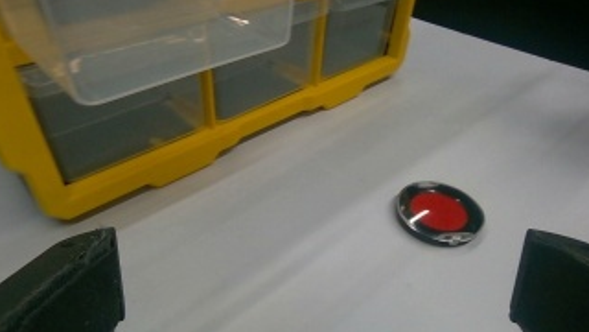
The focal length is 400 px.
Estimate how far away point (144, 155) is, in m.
0.294
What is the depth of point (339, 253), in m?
0.268
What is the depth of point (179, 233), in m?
0.276
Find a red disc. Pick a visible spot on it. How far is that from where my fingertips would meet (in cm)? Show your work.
Where the fingertips would meet: at (315, 242), depth ≈ 11.4 cm
Red disc: at (446, 218), depth ≈ 28.3 cm
Ahead = object depth - fingertip depth = 28.3 - 11.4 = 16.9 cm
Right of the fingertips ≈ 10.7 cm
Down from the fingertips ≈ -0.6 cm
Straight-line distance = sqrt(ahead^2 + right^2 + down^2) = sqrt(16.9^2 + 10.7^2 + (-0.6)^2) = 20.0 cm
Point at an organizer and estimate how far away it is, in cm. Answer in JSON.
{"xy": [91, 152], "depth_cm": 26.8}
